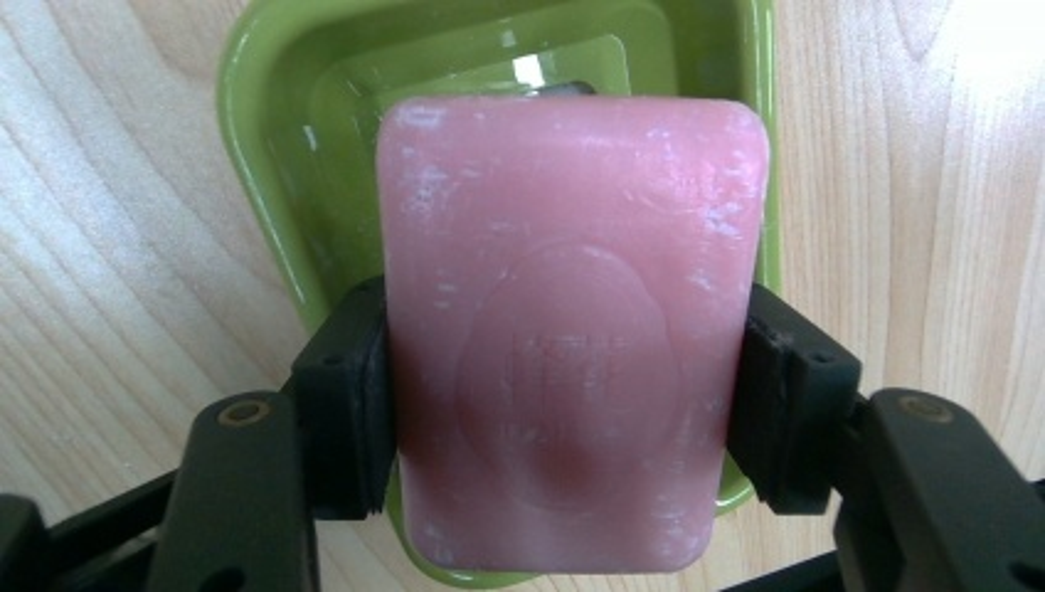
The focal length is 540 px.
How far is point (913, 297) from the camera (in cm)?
16.0
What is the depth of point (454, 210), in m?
0.073
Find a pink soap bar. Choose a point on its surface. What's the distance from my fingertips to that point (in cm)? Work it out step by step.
Where the fingertips would meet: at (563, 336), depth ≈ 11.2 cm
Pink soap bar: at (570, 203), depth ≈ 7.2 cm
Forward = object depth − fingertip depth = 7.2 − 11.2 = -4.0 cm
Right of the fingertips ≈ -0.2 cm
Down from the fingertips ≈ -2.1 cm
Total distance = √(forward² + right² + down²) = √((-4.0)² + (-0.2)² + (-2.1)²) = 4.5 cm
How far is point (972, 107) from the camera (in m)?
0.141
